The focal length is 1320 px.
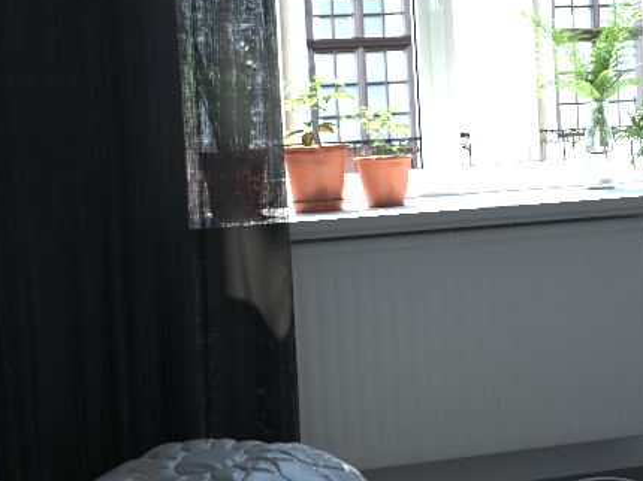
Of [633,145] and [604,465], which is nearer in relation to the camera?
[604,465]

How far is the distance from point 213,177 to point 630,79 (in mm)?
1287

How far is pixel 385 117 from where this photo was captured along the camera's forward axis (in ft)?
11.9

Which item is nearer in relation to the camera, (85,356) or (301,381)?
(85,356)

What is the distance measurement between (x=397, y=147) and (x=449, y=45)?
0.43 metres

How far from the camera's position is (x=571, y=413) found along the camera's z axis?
11.5 feet

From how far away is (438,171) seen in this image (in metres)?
3.85

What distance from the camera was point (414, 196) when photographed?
3855mm

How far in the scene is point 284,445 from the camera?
8.85 ft

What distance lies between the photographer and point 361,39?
379 cm

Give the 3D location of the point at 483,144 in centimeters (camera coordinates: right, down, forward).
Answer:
(48, -29, 389)

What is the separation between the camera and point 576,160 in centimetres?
393

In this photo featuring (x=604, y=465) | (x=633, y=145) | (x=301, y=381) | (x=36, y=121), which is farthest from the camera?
(x=633, y=145)

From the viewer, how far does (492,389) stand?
3467 mm

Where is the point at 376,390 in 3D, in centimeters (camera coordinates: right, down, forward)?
(14, 38, 341)

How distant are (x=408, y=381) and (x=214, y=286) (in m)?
0.60

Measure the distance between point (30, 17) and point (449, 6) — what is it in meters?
1.32

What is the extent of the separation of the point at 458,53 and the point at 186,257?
3.90 feet

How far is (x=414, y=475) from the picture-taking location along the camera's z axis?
3542mm

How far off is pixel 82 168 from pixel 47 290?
289mm

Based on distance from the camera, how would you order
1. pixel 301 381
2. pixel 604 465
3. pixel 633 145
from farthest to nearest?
pixel 633 145, pixel 604 465, pixel 301 381

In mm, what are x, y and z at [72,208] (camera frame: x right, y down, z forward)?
(-565, -76, 3068)

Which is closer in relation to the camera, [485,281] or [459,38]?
[485,281]
